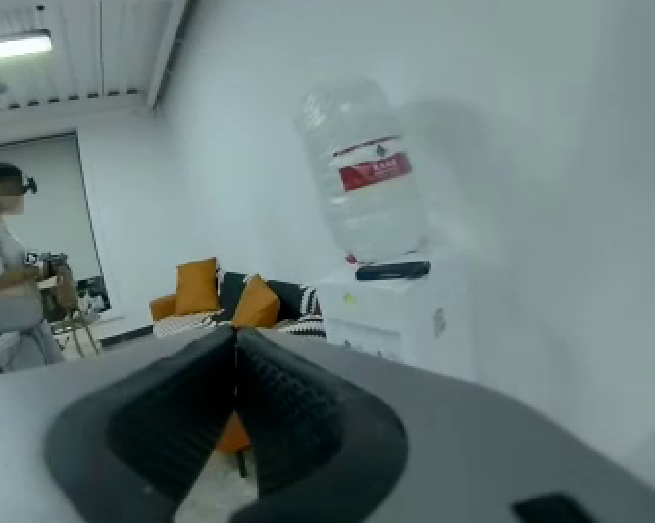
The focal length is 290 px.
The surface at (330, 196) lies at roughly 0.78 m from the camera.
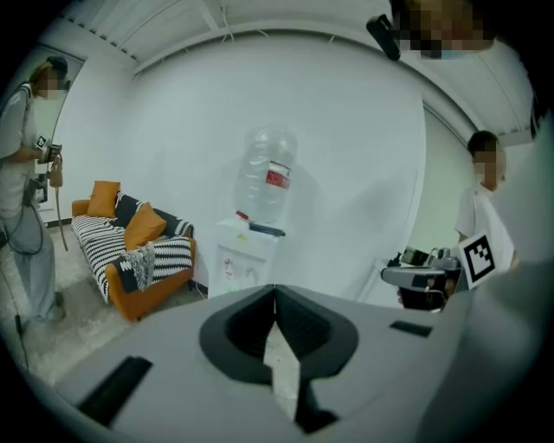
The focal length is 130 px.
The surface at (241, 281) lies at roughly 0.64 m from the camera.
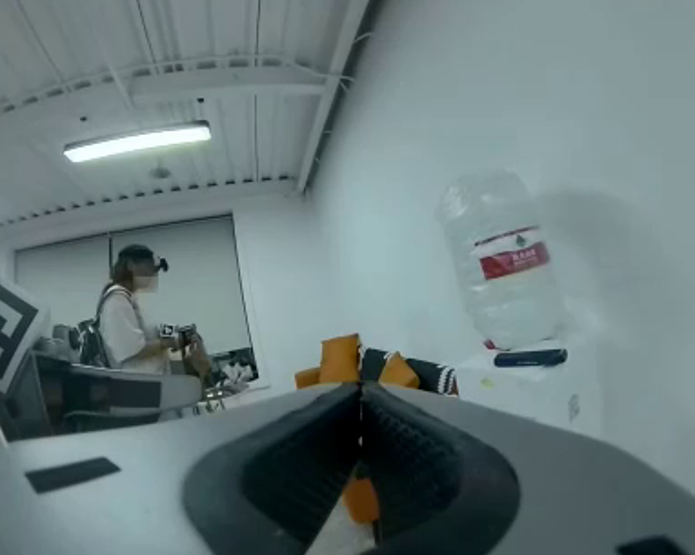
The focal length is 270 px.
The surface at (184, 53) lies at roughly 1.45 m from the camera.
